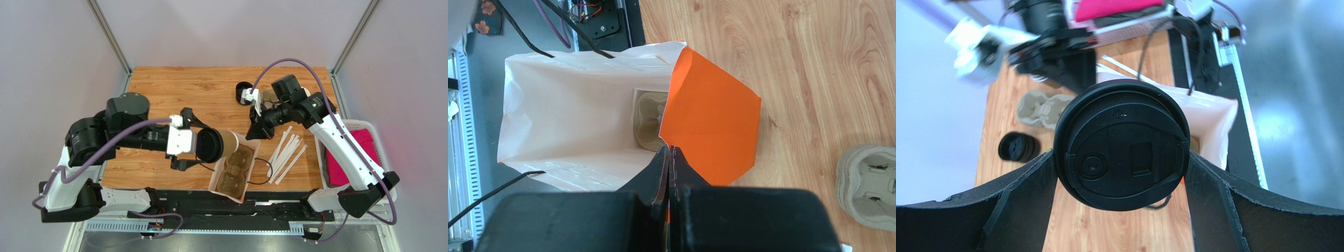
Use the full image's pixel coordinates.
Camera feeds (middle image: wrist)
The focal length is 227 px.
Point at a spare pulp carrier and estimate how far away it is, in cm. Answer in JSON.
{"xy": [868, 186], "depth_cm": 32.6}
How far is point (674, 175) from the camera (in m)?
0.094
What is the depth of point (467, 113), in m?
0.600
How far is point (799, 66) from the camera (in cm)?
38.6
